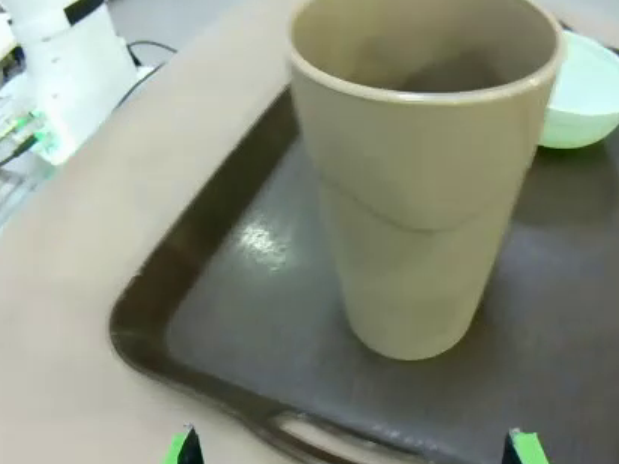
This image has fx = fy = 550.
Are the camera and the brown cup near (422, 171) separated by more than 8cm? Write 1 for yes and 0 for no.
1
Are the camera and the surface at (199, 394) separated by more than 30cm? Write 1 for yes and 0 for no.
0
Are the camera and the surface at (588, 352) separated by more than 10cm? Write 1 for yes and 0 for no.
1
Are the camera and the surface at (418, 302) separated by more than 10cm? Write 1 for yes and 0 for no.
1
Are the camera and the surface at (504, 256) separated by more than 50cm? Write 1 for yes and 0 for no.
0
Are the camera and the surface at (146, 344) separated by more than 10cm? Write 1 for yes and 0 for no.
1
